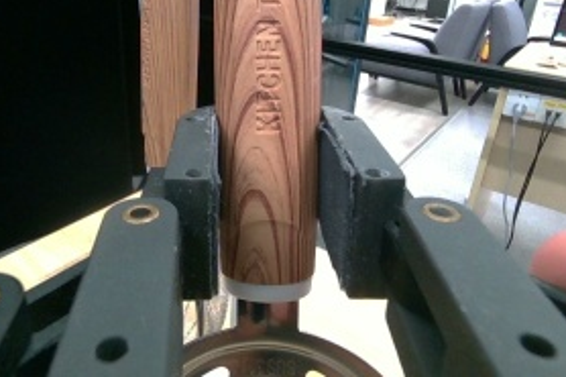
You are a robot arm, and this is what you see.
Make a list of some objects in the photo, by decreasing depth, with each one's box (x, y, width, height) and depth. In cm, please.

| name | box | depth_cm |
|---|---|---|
| gray office chair | [468, 0, 80, 106] | 306.2 |
| gray office chair | [360, 0, 131, 116] | 299.3 |

